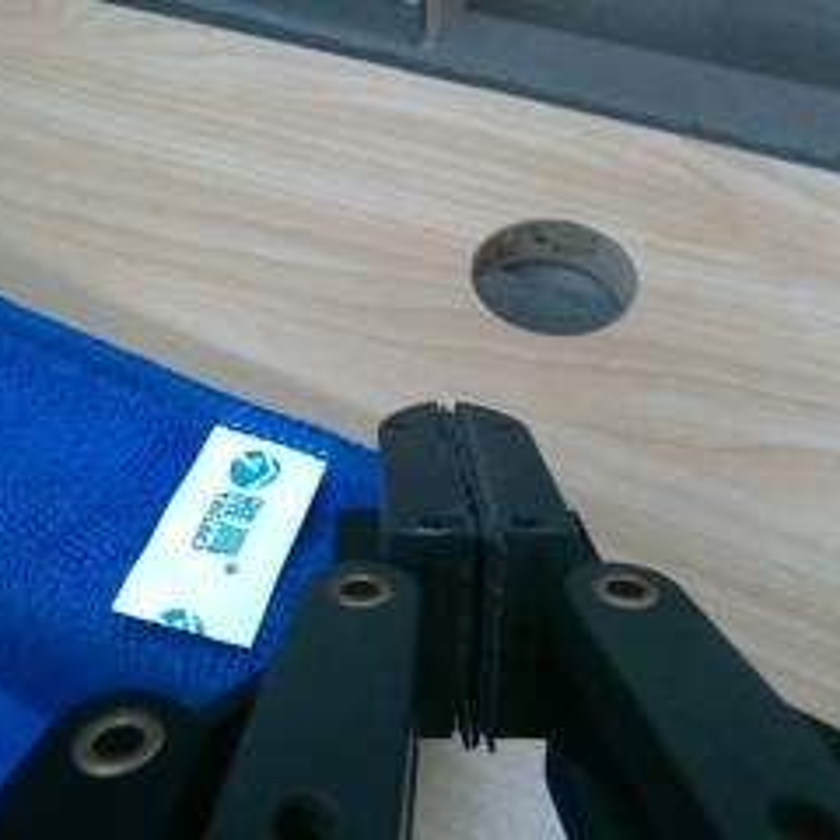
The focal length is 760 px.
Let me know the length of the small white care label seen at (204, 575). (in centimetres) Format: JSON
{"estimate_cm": 4.8}
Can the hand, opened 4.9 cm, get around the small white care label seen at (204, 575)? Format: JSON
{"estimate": true}
